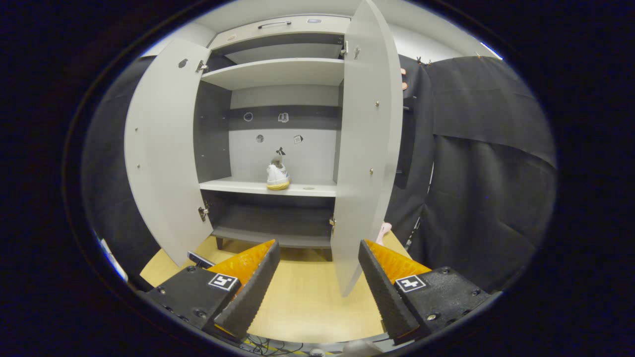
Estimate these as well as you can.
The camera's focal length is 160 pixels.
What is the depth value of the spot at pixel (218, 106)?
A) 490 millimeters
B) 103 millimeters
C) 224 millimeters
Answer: A
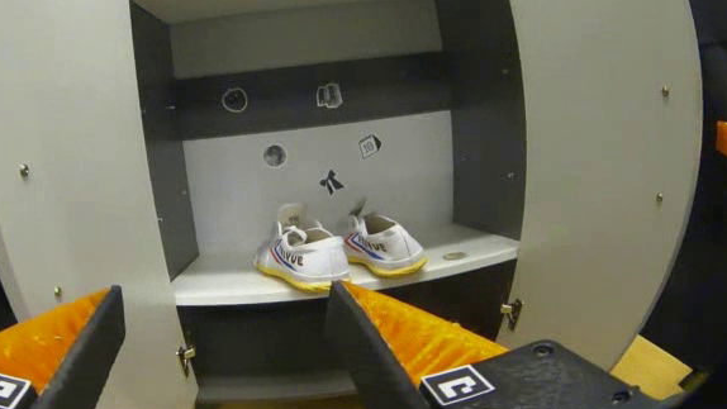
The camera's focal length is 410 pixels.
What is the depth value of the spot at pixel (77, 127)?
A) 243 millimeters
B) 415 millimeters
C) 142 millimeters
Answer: A
